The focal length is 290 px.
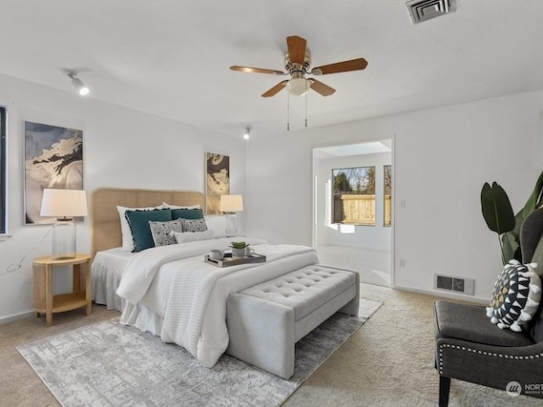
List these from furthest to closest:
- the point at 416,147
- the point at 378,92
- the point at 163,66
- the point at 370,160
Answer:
1. the point at 370,160
2. the point at 416,147
3. the point at 378,92
4. the point at 163,66

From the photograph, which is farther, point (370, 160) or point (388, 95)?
point (370, 160)

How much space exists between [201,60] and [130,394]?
2.56 metres

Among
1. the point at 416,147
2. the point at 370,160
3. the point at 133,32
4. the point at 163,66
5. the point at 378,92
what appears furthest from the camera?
the point at 370,160

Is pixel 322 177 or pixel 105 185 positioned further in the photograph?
pixel 322 177

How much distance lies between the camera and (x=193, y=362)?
85.3 inches

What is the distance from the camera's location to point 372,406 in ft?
5.60

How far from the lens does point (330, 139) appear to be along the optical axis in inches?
185

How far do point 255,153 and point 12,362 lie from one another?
4395mm

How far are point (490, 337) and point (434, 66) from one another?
2.28m

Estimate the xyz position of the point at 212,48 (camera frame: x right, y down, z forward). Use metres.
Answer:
(-0.47, -1.25, 2.35)

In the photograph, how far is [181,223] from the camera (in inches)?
146

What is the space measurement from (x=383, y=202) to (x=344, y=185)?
1.18 metres

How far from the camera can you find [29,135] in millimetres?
3049

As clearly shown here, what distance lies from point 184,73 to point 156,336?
245 centimetres

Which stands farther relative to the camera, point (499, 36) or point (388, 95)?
point (388, 95)

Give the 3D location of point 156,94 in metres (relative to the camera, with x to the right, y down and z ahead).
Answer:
(-1.34, -1.27, 3.41)

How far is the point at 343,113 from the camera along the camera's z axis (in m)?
4.06

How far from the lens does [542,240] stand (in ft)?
5.49

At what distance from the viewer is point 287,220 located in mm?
5258

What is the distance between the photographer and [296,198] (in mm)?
5146

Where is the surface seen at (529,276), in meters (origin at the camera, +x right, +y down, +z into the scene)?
(1.33, 0.38, 1.48)

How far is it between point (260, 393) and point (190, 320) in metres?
0.72
